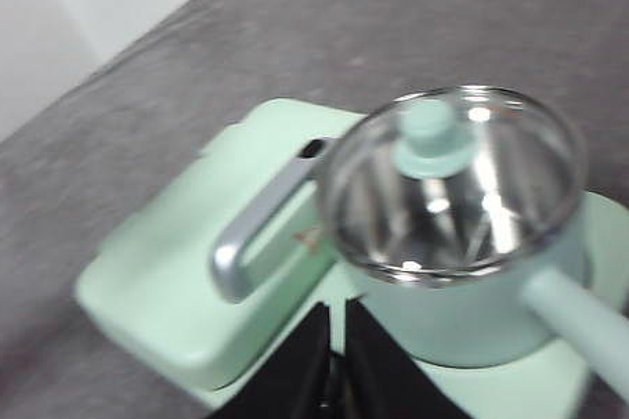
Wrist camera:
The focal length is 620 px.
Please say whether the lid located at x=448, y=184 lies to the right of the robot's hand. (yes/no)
Yes.
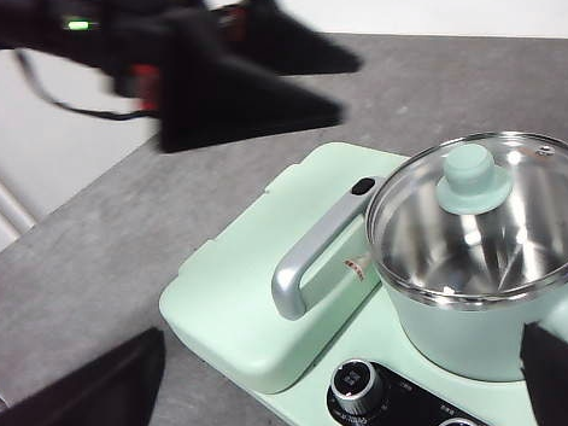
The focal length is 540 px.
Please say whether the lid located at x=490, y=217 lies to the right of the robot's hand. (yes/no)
Yes.
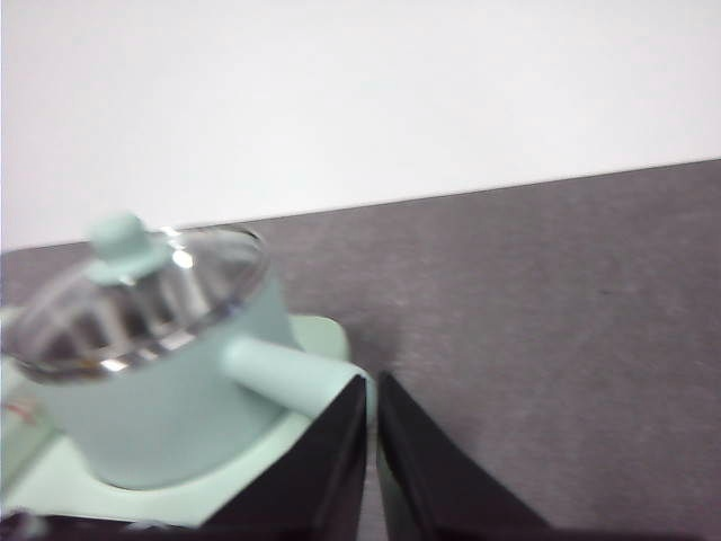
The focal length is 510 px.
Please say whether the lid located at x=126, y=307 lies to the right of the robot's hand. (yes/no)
No.
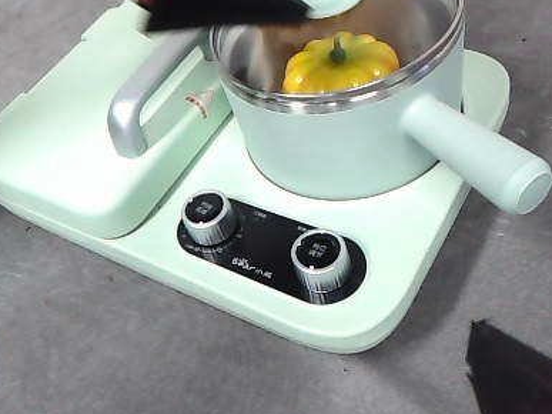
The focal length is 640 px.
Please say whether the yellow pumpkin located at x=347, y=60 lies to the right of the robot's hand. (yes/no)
Yes.
